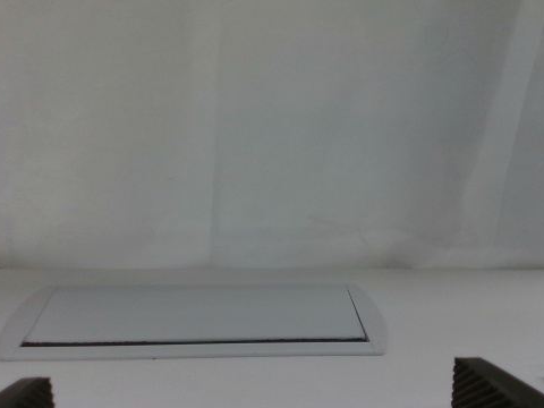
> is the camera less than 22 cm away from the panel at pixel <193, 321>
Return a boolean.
False
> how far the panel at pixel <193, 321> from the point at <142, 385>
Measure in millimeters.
88 mm.
